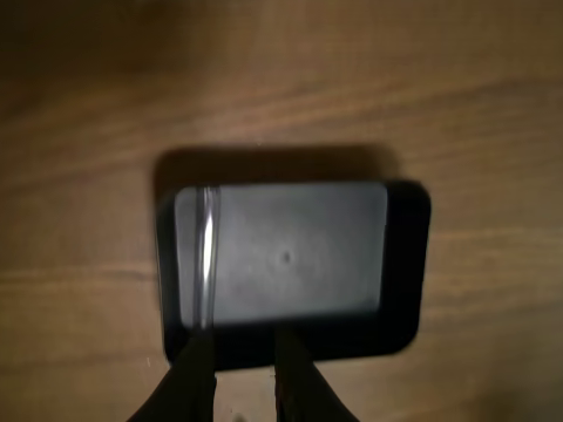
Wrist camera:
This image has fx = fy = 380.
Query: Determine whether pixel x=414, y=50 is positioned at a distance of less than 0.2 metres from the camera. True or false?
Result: false
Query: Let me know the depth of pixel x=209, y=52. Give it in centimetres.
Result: approx. 25.2 centimetres
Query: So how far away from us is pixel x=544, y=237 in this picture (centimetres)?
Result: approx. 35.1 centimetres
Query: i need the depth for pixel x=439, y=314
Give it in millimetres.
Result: approx. 342 millimetres
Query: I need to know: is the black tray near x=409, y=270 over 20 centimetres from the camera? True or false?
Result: true
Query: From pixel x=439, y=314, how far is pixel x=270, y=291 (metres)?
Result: approx. 0.154 metres
